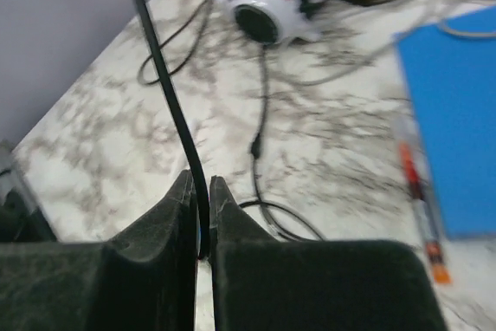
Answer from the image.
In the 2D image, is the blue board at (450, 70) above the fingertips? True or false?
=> True.
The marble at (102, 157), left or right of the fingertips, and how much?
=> Roughly 17.1cm left.
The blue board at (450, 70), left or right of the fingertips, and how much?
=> Roughly 21.3cm right.
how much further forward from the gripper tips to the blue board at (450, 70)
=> Something like 16.0cm.
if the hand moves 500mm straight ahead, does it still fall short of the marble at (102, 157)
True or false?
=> false
